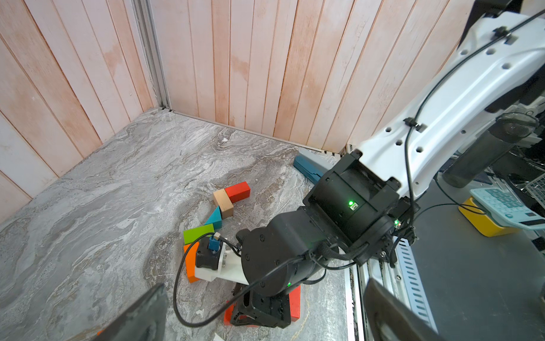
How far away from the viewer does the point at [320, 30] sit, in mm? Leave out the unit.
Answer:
566
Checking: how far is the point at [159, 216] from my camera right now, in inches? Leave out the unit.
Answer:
17.3
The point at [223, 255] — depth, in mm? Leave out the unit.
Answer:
261
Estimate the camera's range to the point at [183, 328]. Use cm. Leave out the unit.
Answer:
31.5
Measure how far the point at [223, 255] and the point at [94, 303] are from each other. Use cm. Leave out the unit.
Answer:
25.8
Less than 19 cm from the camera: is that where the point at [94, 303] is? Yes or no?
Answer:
No
